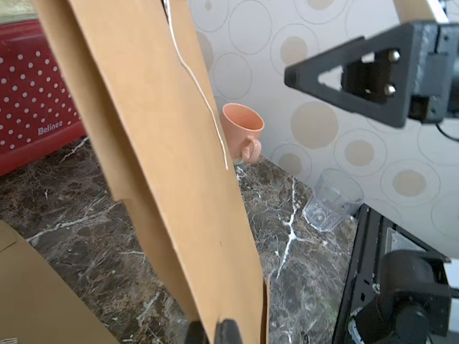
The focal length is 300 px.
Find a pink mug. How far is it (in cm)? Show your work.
Location: (240, 120)
Edges: (241, 105), (243, 161)
Size in pixels = √((243 − 241)² + (161 − 105)²) = 56 px
Real size ≈ 11.3 cm
Depth = focal length × real size / size in pixels = 300 × 11.3 / 56 = 60.5 cm
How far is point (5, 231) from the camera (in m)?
0.372
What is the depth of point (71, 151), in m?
0.517
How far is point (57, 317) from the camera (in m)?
0.324
